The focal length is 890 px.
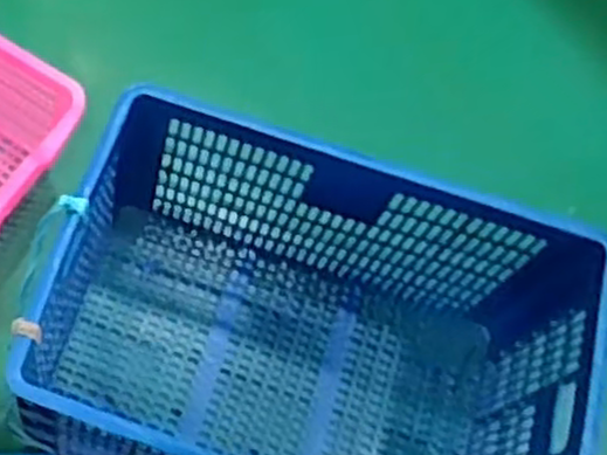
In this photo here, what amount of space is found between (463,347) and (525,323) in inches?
4.60

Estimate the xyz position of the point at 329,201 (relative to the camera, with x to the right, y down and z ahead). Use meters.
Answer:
(0.028, -0.032, 1.157)

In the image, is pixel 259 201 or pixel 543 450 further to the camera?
pixel 259 201

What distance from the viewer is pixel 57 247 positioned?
3.063 feet

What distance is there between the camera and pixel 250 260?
126.6cm

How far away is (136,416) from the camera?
1.148 m

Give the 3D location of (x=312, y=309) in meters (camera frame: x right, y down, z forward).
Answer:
(0.010, 0.111, 1.253)

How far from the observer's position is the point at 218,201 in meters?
1.205

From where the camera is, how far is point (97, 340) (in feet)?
3.849

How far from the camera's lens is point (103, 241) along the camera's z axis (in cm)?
119.5

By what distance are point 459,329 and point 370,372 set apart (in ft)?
0.405

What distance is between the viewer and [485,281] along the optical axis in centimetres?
117.6

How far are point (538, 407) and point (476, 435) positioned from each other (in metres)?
0.137

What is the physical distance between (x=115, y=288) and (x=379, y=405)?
1.246ft

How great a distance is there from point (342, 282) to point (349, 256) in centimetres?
4.4

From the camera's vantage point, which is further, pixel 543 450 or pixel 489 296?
pixel 489 296

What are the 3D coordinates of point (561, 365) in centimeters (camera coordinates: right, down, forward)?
(26.3, 14.8, 104.5)

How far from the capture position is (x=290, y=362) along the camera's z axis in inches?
48.19

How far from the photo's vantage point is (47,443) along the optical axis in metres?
1.077

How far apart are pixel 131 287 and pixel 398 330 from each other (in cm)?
36.0
